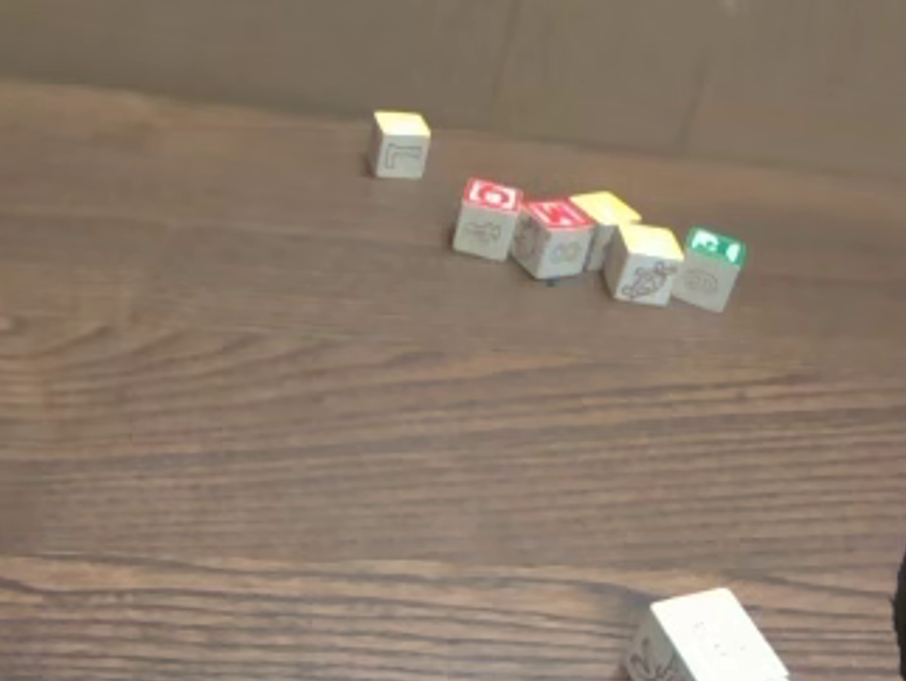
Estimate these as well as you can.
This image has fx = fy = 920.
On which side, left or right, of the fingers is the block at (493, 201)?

Right.

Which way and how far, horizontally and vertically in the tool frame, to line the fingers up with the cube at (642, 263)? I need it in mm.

Right: 119 mm, down: 144 mm.

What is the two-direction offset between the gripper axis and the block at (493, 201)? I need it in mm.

Right: 45 mm, down: 122 mm.

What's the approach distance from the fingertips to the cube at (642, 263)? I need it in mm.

Around 337 mm.

